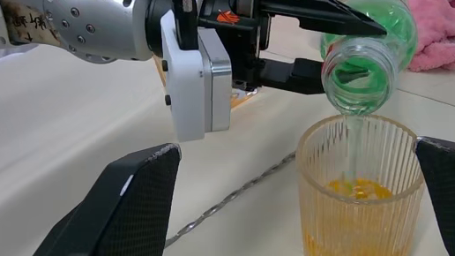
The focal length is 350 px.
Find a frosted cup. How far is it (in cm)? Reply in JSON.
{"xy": [357, 239], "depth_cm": 17.9}
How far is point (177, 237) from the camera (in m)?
0.264
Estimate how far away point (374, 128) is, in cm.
20.2
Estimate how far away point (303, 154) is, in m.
0.198
